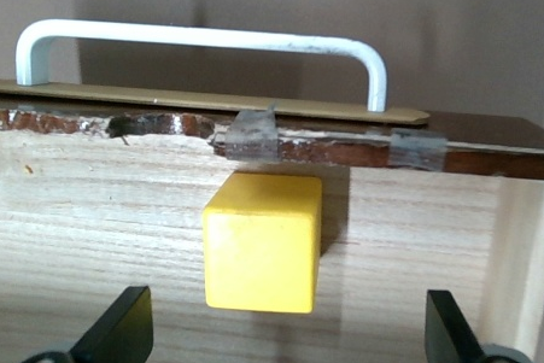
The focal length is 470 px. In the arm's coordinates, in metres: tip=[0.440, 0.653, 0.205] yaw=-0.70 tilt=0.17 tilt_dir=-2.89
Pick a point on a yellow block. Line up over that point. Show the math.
Yellow block: pixel (261, 218)
Spot straight below the gripper: (307, 244)
Error right in the picture ≈ -0.020 m
Error up in the picture ≈ 0.012 m
Picture right, in the arm's axes = (cos(yaw), sin(yaw)) = (cos(-0.70), sin(-0.70)) = (0.765, -0.644)
Picture up, in the arm's axes = (-sin(yaw), cos(yaw)) = (0.644, 0.765)
Move = error right × picture right + error up × picture up = -0.020 × (0.765, -0.644) + 0.012 × (0.644, 0.765) = (-0.008, 0.022) m
Goal = tip + move = (0.440, 0.653) + (-0.008, 0.022) = (0.432, 0.675) m
Length of the move = √((-0.008)² + 0.022²) = 0.023 m
Lined up already (within 0.02 m)? 0.023 ≥ 0.02, so no
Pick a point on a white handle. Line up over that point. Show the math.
White handle: pixel (33, 51)
Spot straight below the gripper: (307, 244)
Error right in the picture ≈ -0.123 m
Error up in the picture ≈ 0.083 m
Picture right, in the arm's axes = (cos(yaw), sin(yaw)) = (cos(-0.70), sin(-0.70)) = (0.765, -0.644)
Picture up, in the arm's axes = (-sin(yaw), cos(yaw)) = (0.644, 0.765)
Move = error right × picture right + error up × picture up = -0.123 × (0.765, -0.644) + 0.083 × (0.644, 0.765) = (-0.041, 0.143) m
Goal = tip + move = (0.440, 0.653) + (-0.041, 0.143) = (0.399, 0.796) m
Length of the move = √((-0.041)² + 0.143²) = 0.149 m
Lined up already (within 0.02 m)? 0.149 ≥ 0.02, so no
